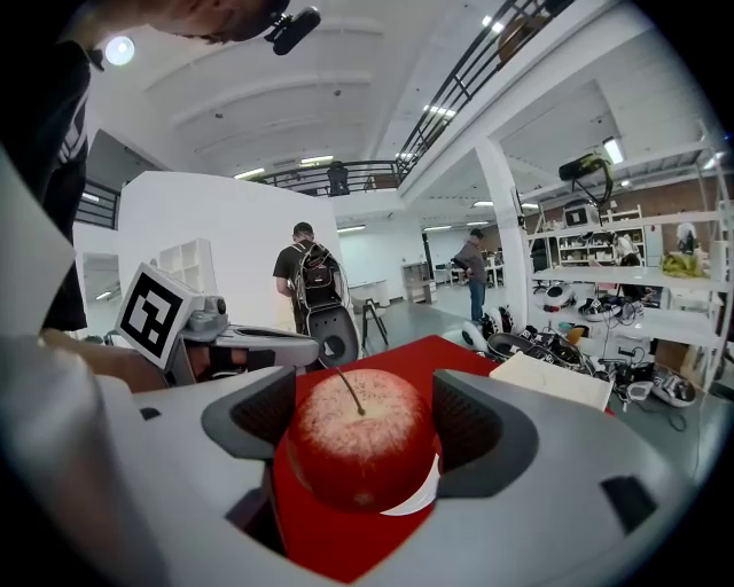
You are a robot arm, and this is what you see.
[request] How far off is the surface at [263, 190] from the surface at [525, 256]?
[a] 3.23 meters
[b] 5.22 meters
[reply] a
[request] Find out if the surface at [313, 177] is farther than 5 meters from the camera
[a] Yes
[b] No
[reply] b
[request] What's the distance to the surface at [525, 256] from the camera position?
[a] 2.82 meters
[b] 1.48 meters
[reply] b
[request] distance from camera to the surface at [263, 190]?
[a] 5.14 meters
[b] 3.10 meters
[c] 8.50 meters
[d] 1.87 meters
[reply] d
